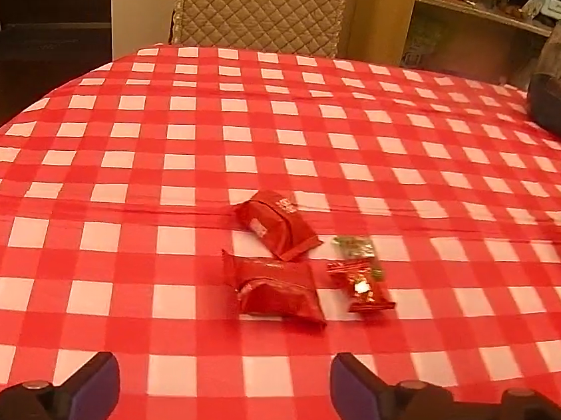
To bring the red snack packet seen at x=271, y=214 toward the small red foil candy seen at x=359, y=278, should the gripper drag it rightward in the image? yes
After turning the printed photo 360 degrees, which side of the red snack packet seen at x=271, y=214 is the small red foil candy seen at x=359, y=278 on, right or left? right
